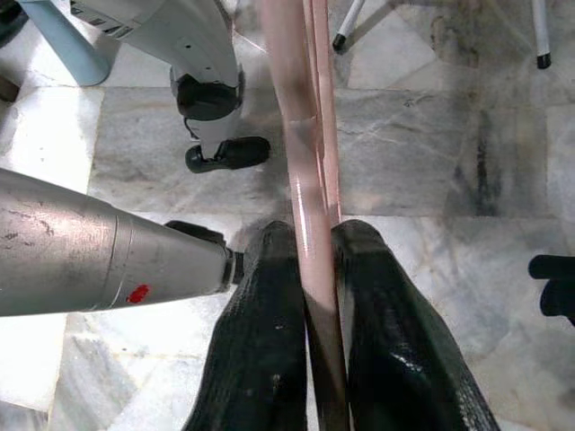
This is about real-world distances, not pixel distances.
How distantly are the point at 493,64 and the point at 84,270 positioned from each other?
955 mm

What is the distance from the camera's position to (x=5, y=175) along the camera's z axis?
0.227 meters

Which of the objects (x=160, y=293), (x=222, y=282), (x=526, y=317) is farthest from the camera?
(x=526, y=317)

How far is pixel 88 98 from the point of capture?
865 mm

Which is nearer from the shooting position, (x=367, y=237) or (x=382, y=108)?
(x=367, y=237)

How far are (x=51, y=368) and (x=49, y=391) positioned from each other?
0.045m

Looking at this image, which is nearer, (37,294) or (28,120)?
(37,294)

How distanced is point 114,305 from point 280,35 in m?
0.283

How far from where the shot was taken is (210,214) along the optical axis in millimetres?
809

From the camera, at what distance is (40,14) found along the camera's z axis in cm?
69.8

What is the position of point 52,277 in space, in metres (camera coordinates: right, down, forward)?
(-0.141, 0.039, 0.218)

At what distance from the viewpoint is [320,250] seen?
0.238ft

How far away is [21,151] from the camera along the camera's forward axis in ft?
2.800

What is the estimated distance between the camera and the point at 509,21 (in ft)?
2.878

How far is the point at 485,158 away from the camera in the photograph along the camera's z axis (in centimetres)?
81.9

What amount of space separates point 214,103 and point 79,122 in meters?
0.531

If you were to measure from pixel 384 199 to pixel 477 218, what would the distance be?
0.205 meters

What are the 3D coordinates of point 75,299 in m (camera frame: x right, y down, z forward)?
(-0.137, 0.056, 0.234)

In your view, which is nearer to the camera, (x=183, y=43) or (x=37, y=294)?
(x=37, y=294)

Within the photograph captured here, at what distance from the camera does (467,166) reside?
0.816 metres

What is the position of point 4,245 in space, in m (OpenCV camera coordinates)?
(-0.159, 0.019, 0.204)

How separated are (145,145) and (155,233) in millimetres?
590

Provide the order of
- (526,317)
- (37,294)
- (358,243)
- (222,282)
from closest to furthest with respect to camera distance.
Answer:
(358,243) → (37,294) → (222,282) → (526,317)
